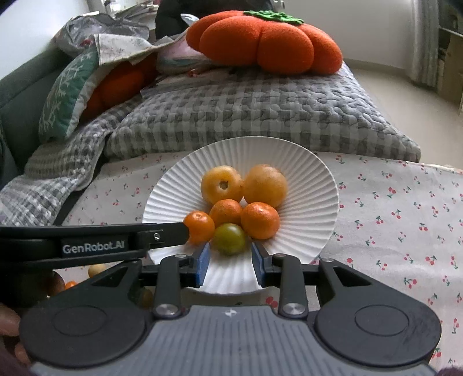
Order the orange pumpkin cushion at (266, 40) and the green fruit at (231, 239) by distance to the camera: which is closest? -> The green fruit is nearer the lens.
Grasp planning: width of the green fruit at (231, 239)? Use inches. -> I'd estimate 1.3 inches.
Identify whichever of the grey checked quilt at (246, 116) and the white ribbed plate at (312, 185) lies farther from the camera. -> The farther one is the grey checked quilt.
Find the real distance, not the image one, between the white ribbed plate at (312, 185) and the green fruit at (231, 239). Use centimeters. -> The distance is about 10.7 centimeters.
